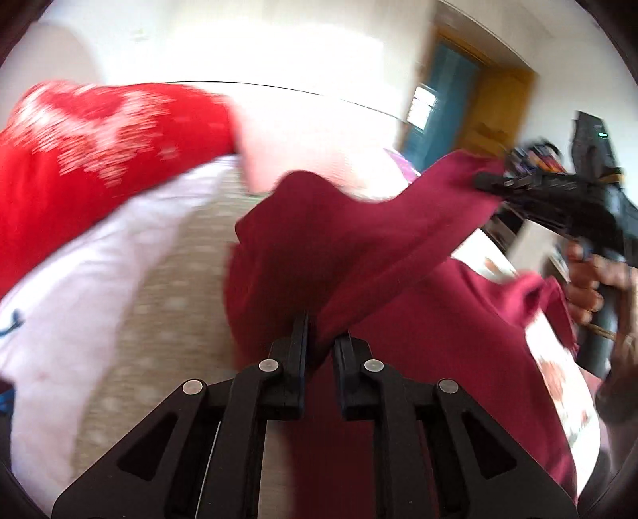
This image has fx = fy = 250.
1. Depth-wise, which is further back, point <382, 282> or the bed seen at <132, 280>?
the bed seen at <132, 280>
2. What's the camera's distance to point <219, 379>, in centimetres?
16.3cm
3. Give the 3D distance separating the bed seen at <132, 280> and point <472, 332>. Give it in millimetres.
384mm
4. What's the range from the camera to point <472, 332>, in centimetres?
23.8cm
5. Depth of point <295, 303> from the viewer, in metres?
0.130m
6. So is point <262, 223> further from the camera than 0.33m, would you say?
no
